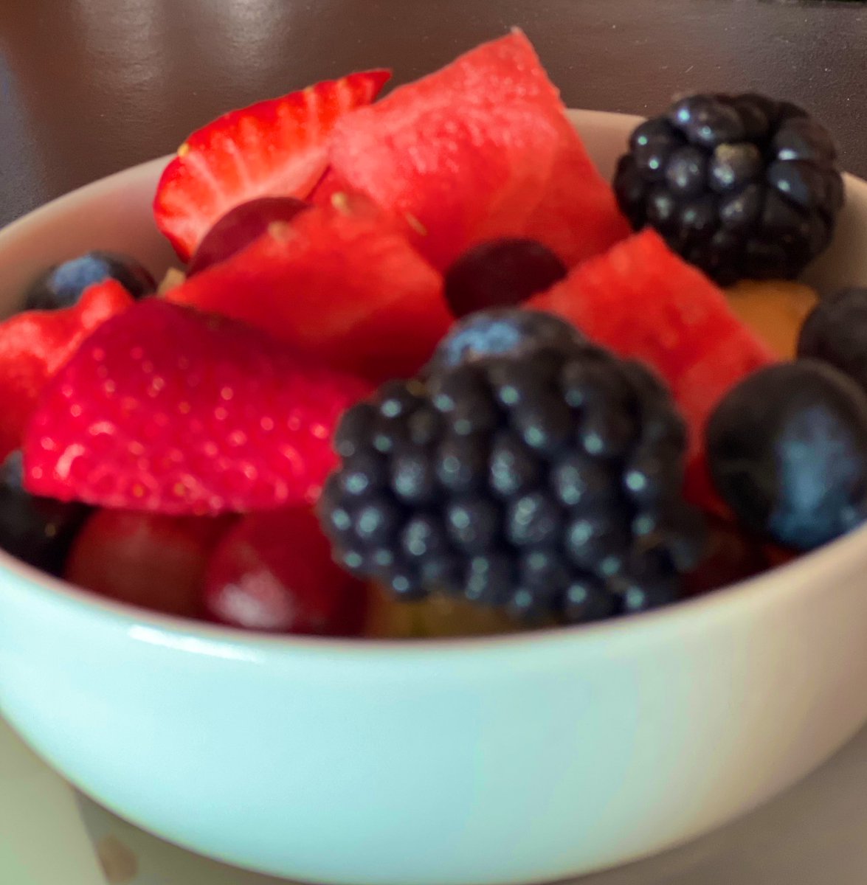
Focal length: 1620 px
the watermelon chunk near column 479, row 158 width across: 29 millimetres
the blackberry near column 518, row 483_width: 23 millimetres
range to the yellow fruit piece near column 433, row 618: 141 millimetres
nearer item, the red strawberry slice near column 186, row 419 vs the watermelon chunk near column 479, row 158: the red strawberry slice
